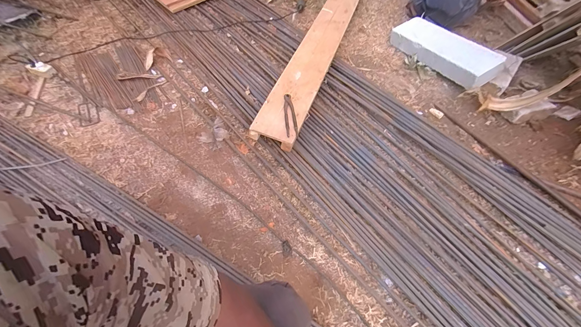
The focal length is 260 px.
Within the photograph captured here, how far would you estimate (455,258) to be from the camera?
91.7cm

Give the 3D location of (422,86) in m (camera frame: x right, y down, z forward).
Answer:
(0.746, -0.435, 1.454)

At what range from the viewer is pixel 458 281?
34.28 inches

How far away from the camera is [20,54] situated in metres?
1.316

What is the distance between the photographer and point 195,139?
1.134 m

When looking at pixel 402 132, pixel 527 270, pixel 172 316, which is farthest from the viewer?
pixel 402 132

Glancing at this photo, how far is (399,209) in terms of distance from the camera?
99.6cm

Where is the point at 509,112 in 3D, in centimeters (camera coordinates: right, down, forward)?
(108.0, -24.9, 126.9)

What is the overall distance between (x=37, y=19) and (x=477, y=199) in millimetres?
2594

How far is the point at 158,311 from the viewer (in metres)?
0.219

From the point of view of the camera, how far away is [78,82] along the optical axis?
4.211ft

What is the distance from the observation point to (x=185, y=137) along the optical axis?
1143 mm

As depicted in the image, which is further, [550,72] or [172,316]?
[550,72]

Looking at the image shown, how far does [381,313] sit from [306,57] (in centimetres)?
114.5

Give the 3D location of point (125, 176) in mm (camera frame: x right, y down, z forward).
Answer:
(-640, 51, 998)

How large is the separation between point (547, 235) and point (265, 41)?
1602mm

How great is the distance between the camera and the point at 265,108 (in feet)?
3.486

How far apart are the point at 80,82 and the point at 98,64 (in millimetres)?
160

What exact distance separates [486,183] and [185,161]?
124.8 cm

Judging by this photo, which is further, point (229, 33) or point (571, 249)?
point (229, 33)

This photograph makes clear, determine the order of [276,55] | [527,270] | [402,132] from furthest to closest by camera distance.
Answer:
[276,55] → [402,132] → [527,270]

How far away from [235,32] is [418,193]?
134.6 centimetres

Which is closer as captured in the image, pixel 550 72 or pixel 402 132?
pixel 402 132
